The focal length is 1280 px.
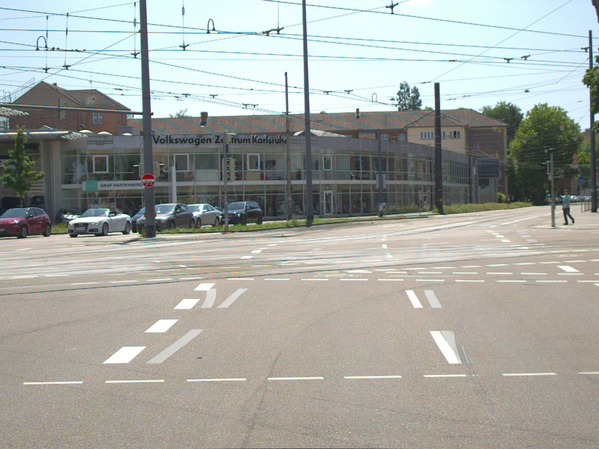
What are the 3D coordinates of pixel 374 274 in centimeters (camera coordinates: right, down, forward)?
(143, 96, 2447)

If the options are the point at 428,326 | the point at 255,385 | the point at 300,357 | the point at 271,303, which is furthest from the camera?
the point at 271,303

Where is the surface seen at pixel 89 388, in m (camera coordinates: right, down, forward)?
(-1.78, 1.38, 10.86)

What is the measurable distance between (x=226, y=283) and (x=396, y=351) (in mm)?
9430

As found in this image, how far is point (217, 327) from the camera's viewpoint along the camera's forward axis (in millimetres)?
15858

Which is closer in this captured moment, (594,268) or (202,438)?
(202,438)

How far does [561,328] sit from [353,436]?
7.77 meters

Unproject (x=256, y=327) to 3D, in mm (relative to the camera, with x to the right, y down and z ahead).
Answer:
(-540, 1276, 16054)

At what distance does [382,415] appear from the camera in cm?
942

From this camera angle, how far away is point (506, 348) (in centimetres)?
1380

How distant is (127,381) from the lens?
11.3 metres

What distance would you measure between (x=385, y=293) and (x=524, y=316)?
355 centimetres

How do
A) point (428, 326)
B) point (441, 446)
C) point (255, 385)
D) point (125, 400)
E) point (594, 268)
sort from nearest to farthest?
point (441, 446), point (125, 400), point (255, 385), point (428, 326), point (594, 268)

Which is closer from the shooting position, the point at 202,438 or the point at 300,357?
the point at 202,438

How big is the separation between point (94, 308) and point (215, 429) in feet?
32.3

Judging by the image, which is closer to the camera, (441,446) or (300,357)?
(441,446)

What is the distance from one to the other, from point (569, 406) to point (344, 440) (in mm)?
2149

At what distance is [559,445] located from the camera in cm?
821

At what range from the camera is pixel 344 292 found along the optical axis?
2064 cm

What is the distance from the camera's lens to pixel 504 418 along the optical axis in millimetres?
9273

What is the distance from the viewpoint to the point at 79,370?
1200cm

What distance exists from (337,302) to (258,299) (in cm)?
126

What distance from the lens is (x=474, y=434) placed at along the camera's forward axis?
28.2 feet
